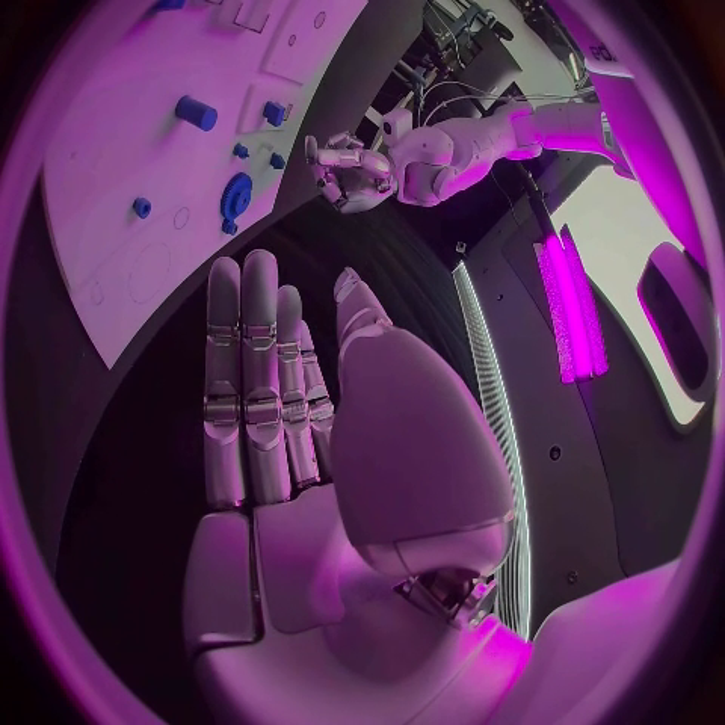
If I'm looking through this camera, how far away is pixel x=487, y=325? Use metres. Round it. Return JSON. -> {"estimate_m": 1.7}
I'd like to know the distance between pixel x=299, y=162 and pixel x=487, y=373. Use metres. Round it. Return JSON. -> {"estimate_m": 1.7}
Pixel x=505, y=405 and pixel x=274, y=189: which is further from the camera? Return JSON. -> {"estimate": "pixel x=505, y=405"}
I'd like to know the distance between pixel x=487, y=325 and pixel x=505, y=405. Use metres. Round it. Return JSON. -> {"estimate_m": 0.8}
